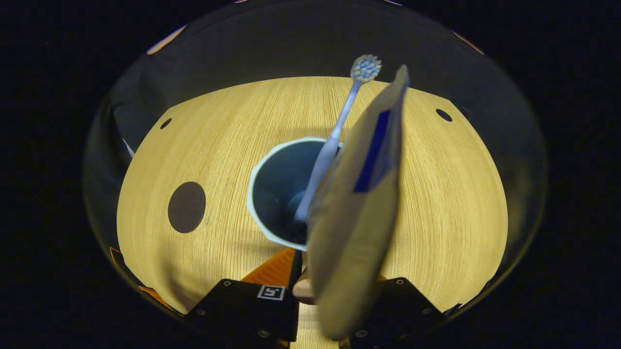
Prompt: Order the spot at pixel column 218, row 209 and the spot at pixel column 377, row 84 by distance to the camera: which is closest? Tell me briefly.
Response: The closer one is the spot at pixel column 218, row 209.

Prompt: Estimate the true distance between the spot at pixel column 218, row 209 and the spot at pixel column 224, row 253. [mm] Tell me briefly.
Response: ~63 mm

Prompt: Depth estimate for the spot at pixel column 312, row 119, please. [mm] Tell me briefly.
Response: Looks like 230 mm.

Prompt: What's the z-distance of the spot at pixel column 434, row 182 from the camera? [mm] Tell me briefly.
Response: 170 mm.

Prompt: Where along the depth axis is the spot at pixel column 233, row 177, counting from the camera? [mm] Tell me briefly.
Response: Somewhere near 185 mm.

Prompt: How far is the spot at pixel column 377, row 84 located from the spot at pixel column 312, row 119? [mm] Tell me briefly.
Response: I'd say 240 mm.

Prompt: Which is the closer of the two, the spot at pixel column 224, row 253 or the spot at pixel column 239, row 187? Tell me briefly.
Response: Should be the spot at pixel column 224, row 253.

